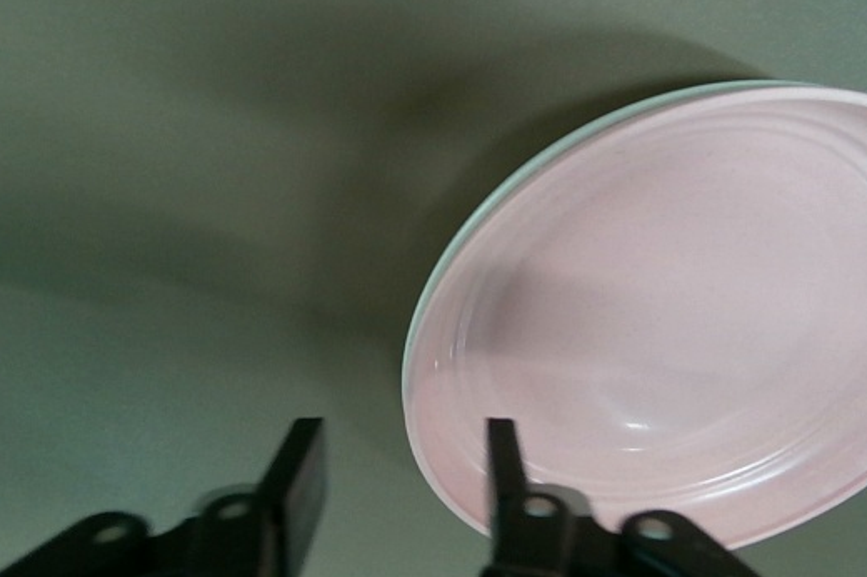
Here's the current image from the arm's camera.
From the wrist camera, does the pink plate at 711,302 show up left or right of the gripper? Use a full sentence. With respect to the fingers, the pink plate at 711,302 is located on the right.
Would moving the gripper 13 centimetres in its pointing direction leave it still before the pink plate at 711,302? no
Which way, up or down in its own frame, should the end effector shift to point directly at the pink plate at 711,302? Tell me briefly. Move the gripper up.
